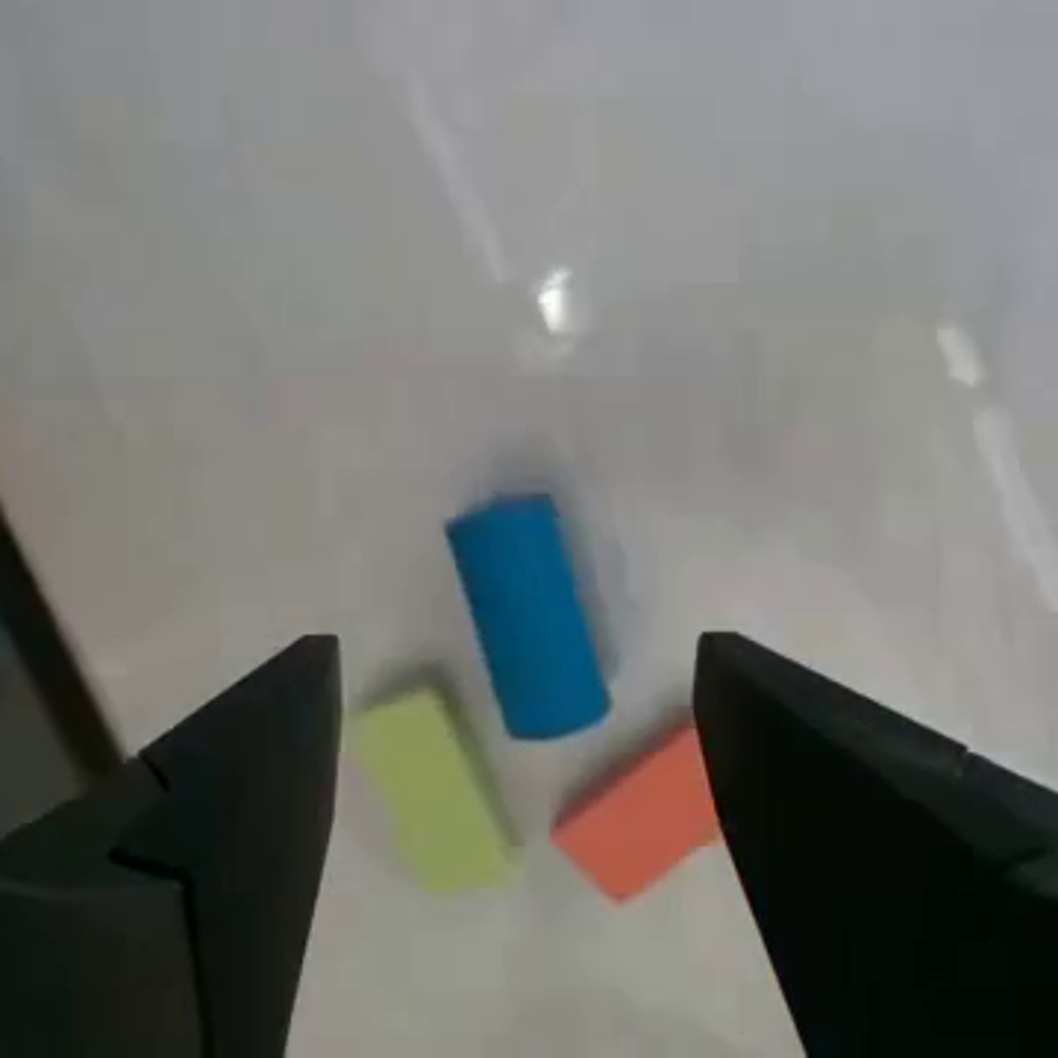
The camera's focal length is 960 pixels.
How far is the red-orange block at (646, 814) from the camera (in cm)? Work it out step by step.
True span ≈ 3.4 cm
Opposite edges: (612, 769), (680, 858)
Span in the image = √((680 − 612)² + (858 − 769)²) = 112 px
Distance = focal length × true span / span in the image = 960 × 3.4 / 112 = 29.1 cm
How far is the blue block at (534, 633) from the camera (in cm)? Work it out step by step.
True span ≈ 6.8 cm
Opposite edges: (495, 496), (564, 736)
Span in the image = √((564 − 495)² + (736 − 496)²) = 250 px
Distance = focal length × true span / span in the image = 960 × 6.8 / 250 = 26.1 cm
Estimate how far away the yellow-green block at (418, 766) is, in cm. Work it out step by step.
True span ≈ 6.5 cm
Opposite edges: (388, 698), (472, 889)
Span in the image = √((472 − 388)² + (889 − 698)²) = 209 px
Distance = focal length × true span / span in the image = 960 × 6.5 / 209 = 29.9 cm
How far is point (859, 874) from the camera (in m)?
0.074
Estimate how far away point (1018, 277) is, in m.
0.232
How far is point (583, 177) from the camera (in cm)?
25.2
